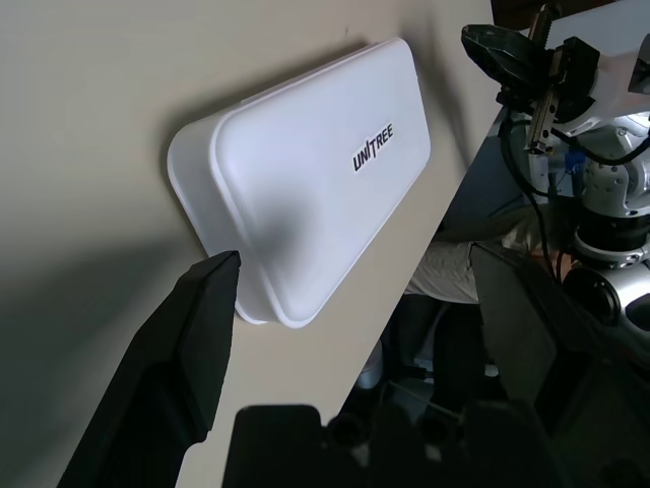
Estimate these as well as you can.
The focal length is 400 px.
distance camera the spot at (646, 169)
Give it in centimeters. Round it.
It's about 37 centimeters away.
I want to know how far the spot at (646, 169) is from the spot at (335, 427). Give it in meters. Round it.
About 0.44 meters, straight-line.
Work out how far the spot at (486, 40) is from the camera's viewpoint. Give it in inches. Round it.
Maybe 13 inches.
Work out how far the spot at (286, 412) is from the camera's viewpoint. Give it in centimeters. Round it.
7 centimeters.
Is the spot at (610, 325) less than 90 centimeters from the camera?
yes
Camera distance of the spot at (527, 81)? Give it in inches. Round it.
I'd estimate 13 inches.
